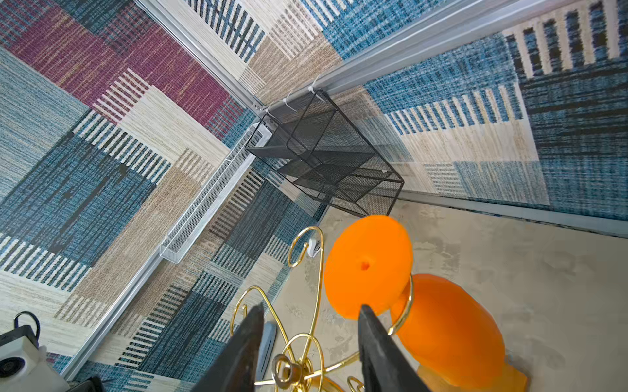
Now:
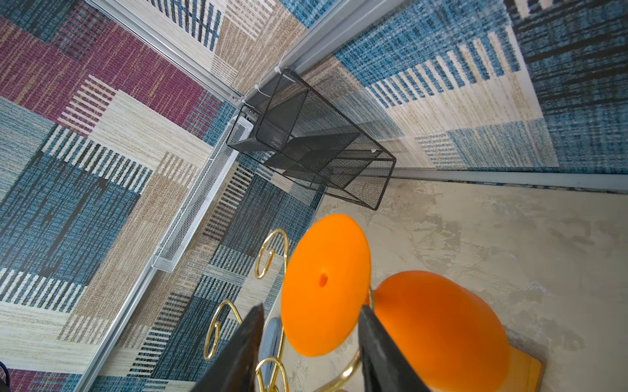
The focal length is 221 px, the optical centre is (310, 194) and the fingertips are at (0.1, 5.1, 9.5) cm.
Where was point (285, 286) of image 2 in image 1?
[326, 269]
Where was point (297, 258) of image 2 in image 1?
[336, 249]
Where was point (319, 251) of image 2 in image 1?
[358, 243]
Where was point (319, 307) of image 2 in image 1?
[361, 284]
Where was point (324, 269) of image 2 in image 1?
[366, 257]
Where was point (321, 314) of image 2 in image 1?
[363, 288]
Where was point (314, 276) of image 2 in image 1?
[356, 262]
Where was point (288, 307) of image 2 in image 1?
[331, 283]
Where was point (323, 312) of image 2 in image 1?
[366, 287]
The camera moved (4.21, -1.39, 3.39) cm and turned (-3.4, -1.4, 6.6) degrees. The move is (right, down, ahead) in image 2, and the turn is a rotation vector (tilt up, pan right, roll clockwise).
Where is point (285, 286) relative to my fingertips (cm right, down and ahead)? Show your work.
Match in image 1: (326, 269)
Lens distortion: small
Corrected for the turn = (326, 269) rotated by (3.4, 1.4, -6.6) degrees = (339, 252)
Parallax in x = 339 - 285 = 54 px
Pixels from centre = 339 - 310 = 29 px
Depth = (focal length * move right - pixels from centre * move ahead) / parallax = (221 * 4.21 - 29 * 3.39) / 54 = (930.41 - 98.31) / 54 = 832.1 / 54 = 15.4 cm
Right of the camera: about -1.7 cm
Down from the camera: about 6.0 cm
Offset = (right, down, depth) - fingertips = (-1.7, 6.0, 15.4) - (0.1, 5.1, 9.5) = (-1.8, 0.9, 5.9) cm
Between the fingers? no
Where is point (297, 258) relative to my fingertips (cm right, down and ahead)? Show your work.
Match in image 1: (336, 249)
Lens distortion: small
Corrected for the turn = (336, 249) rotated by (3.4, 1.4, -6.6) degrees = (346, 232)
Parallax in x = 346 - 297 = 49 px
Pixels from centre = 346 - 310 = 36 px
Depth = (focal length * move right - pixels from centre * move ahead) / parallax = (221 * 4.21 - 36 * 3.39) / 49 = (930.41 - 122.04) / 49 = 808.37 / 49 = 16.5 cm
Right of the camera: about -0.9 cm
Down from the camera: about 4.5 cm
Offset = (right, down, depth) - fingertips = (-0.9, 4.5, 16.5) - (0.1, 5.1, 9.5) = (-1.0, -0.6, 7.0) cm
Between the fingers? no
